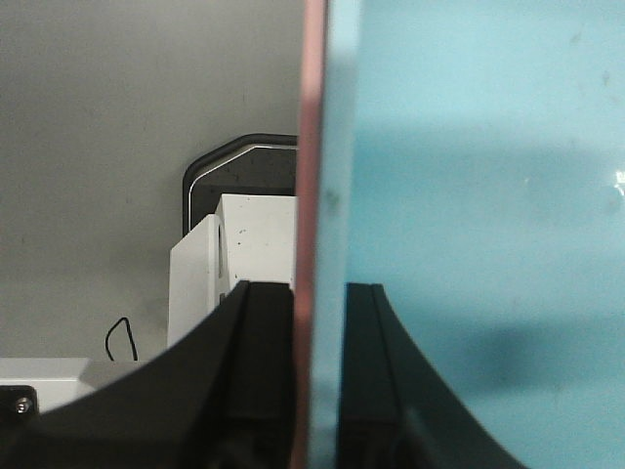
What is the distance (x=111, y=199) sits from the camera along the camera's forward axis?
1.003 metres

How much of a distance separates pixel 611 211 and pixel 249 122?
92.0 centimetres

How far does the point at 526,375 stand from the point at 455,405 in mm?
130

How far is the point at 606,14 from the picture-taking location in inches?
6.50

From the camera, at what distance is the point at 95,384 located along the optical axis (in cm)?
40.7

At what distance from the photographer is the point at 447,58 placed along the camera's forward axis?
163mm

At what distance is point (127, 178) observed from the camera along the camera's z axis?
39.34 inches

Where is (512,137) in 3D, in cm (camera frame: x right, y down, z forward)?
(7.5, -2.7, 17.1)

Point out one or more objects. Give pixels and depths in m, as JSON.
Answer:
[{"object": "white block", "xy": [244, 263], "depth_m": 0.672}, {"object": "grey wall", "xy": [117, 117], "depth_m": 0.969}]

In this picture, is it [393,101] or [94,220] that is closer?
[393,101]

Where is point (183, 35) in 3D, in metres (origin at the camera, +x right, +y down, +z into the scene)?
(-0.241, -0.361, 0.976)

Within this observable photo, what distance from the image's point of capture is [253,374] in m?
0.086

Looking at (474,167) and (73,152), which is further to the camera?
(73,152)

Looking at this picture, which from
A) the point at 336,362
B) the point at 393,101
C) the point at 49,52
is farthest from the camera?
the point at 49,52

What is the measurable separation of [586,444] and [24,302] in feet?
3.925

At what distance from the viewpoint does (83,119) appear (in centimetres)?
97.0

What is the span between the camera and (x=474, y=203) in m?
0.173

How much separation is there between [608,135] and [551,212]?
0.035 meters
